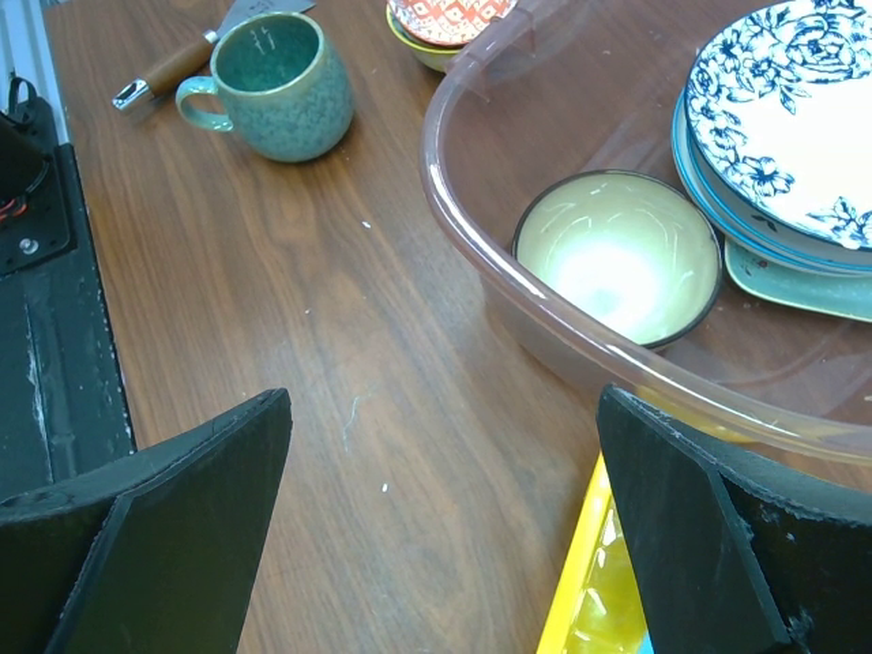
Input: If the photo were flipped vertically, which side would the teal mug be on, right or left?
Output: left
Input: Suppose the blue floral plate seen at (780, 85) gets bumped rightward in the photo. Does that move it toward the centre?
Output: no
Input: From the camera's view, which side of the gripper is the teal mug not on, left or right?
Output: right
